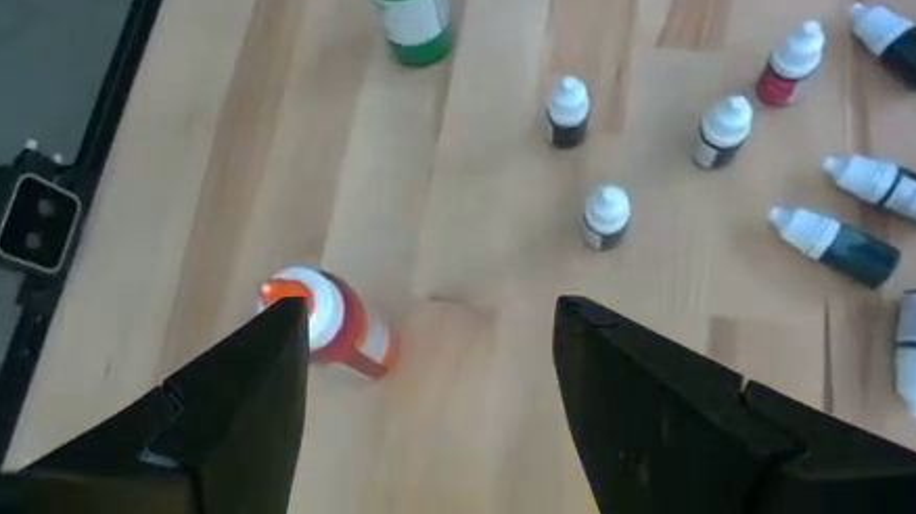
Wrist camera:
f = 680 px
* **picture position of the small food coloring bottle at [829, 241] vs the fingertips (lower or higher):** higher
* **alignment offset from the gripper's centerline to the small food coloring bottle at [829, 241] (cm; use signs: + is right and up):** [17.0, -4.9]
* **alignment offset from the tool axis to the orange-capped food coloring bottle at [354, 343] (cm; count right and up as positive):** [-2.1, -7.6]
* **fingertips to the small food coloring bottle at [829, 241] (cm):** 23.6
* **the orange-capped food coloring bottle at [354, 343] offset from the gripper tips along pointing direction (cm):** 12.3
